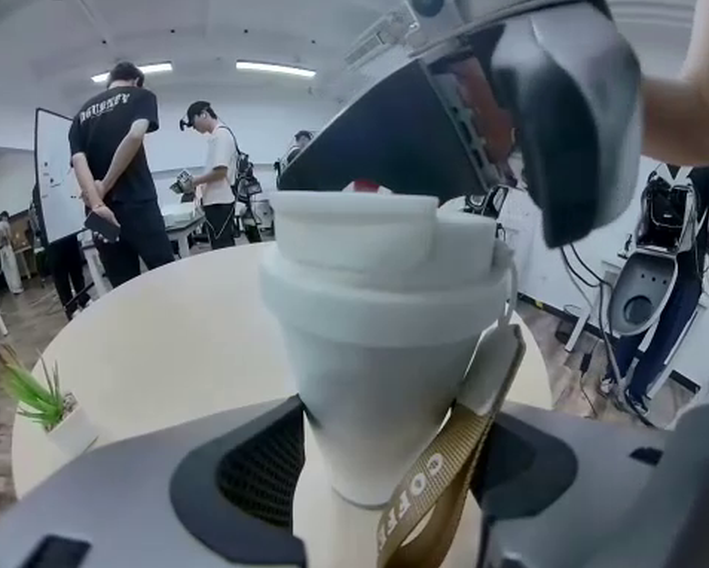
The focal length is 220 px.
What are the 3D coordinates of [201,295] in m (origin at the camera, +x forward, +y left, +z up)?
(0.431, 0.323, -0.022)

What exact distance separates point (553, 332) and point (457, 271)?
7.039 ft

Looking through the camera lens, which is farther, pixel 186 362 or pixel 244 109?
pixel 244 109

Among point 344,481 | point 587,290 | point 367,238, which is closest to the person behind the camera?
point 367,238

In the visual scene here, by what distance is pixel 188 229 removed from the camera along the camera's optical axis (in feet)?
4.256

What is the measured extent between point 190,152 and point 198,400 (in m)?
4.841

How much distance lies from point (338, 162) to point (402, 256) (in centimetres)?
8.3

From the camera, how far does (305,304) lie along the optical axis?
0.067 m

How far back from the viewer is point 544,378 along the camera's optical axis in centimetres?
21.0

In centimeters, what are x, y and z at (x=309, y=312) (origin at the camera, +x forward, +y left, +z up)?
(6.7, 1.3, -0.9)

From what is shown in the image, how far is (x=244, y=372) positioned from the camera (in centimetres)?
24.6

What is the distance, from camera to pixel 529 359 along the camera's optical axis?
0.808 feet

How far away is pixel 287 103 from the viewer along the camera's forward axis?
363.4cm

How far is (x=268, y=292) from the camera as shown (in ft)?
0.251

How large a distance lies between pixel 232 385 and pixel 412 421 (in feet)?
0.724

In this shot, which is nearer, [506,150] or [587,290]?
[506,150]

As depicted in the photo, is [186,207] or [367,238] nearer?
[367,238]

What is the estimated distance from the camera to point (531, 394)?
192mm

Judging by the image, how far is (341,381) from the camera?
7.9 centimetres

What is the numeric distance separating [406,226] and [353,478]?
0.143m

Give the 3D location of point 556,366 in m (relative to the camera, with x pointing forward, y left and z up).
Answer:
(1.085, -1.321, -0.549)

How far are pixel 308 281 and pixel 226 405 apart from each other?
0.719ft

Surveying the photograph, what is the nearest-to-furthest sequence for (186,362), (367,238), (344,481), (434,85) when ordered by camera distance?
(367,238) → (434,85) → (344,481) → (186,362)
